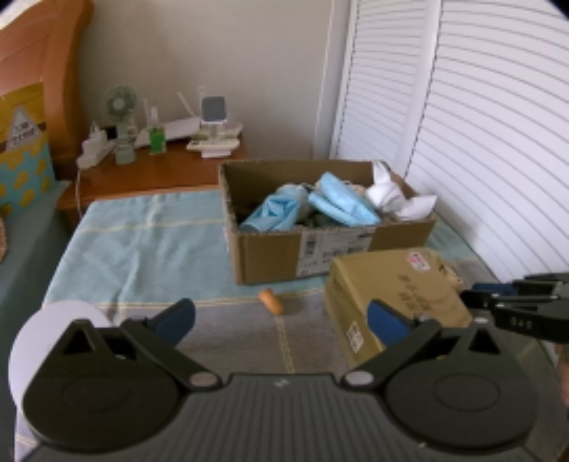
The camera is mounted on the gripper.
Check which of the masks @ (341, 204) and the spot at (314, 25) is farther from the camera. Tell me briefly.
The spot at (314, 25) is further.
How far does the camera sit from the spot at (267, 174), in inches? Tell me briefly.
That's 12.8 inches.
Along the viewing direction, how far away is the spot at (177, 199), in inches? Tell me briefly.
The camera is 14.3 inches from the spot at (177, 199).
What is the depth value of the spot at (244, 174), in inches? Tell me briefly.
Around 12.5 inches.
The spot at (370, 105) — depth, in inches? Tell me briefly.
25.3 inches or so.
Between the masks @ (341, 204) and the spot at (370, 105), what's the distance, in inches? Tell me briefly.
21.0 inches or so.
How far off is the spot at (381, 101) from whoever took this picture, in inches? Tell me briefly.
It's about 23.2 inches away.
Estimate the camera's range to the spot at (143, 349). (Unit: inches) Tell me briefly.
The camera is 2.8 inches from the spot at (143, 349).
